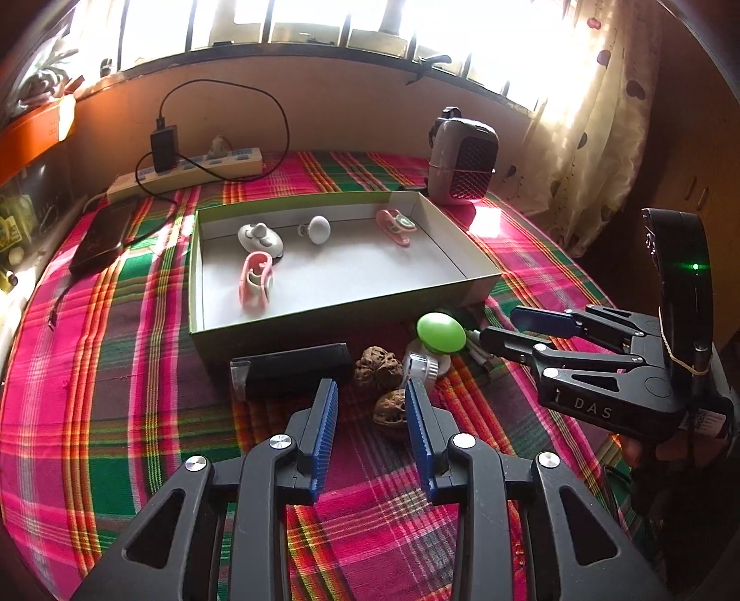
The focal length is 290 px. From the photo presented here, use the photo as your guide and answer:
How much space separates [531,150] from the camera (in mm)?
604

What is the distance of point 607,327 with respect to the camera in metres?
0.15

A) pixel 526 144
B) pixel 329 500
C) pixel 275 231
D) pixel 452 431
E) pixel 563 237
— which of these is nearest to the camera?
pixel 452 431

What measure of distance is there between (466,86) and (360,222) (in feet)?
1.59

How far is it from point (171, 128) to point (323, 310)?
0.38 metres

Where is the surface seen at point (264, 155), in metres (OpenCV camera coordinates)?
(-0.190, -0.287, 0.432)

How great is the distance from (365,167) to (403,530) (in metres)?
0.50

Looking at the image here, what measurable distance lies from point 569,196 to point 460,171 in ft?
1.79

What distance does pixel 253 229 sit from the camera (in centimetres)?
21.8

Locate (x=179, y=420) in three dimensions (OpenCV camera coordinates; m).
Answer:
(-0.112, 0.063, 0.132)

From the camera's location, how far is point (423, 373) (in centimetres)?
15.7

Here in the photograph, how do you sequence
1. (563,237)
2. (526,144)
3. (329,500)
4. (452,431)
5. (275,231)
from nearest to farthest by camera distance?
(452,431), (329,500), (275,231), (526,144), (563,237)

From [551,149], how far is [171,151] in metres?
0.85

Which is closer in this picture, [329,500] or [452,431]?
[452,431]

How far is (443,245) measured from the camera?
0.29 meters

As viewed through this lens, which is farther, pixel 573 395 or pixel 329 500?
pixel 329 500

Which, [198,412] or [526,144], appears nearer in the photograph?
[198,412]

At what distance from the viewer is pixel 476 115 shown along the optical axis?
0.52 meters

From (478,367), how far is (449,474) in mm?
144

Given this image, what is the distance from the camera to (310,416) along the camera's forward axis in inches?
3.55

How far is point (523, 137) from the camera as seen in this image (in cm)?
59.6

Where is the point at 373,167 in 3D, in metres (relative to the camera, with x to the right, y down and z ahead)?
(0.005, -0.259, 0.458)

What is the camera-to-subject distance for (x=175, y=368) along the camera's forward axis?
15.2 centimetres
